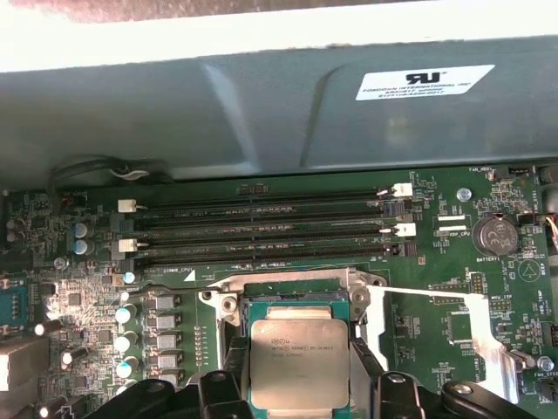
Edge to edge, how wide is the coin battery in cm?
2.3
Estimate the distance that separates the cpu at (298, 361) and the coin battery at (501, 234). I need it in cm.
12.9
